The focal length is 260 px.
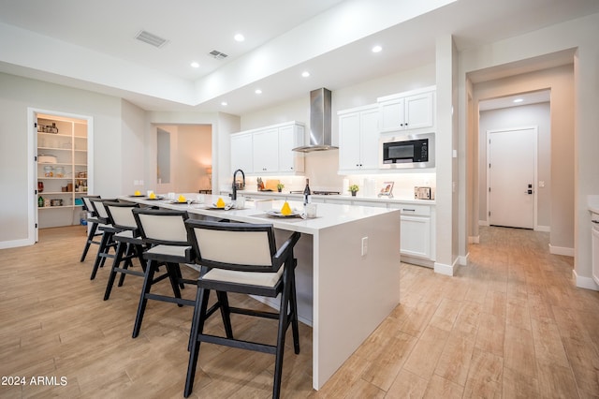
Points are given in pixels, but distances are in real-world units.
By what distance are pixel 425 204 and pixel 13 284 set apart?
189 inches

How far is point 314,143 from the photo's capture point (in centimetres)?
507

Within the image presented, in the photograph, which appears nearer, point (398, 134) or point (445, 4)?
point (445, 4)

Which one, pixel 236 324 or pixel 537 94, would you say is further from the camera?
pixel 537 94

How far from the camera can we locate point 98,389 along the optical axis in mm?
1414

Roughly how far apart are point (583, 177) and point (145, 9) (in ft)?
18.4

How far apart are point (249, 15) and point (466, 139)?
340 centimetres

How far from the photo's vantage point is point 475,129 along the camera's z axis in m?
4.81

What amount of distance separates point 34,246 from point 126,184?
1869 mm

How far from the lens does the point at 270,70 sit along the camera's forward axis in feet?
13.9

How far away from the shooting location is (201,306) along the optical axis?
1463 millimetres

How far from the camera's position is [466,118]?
357 centimetres

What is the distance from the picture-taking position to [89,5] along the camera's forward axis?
3422mm

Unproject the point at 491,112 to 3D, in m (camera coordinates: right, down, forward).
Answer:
(4.73, -2.13, 6.47)

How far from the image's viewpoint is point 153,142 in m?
6.68

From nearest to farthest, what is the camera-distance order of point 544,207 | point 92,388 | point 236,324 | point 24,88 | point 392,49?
point 92,388 → point 236,324 → point 392,49 → point 24,88 → point 544,207

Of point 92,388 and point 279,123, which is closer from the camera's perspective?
point 92,388

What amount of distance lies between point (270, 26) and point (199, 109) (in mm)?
3213

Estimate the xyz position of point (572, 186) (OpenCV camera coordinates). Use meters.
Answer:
(4.10, -0.19, 3.96)

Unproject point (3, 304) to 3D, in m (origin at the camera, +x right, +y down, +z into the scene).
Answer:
(-2.66, 0.95, 2.37)

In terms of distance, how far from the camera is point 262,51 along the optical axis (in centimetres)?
439

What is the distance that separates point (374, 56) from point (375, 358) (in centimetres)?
363

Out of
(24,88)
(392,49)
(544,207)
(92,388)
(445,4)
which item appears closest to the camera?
(92,388)
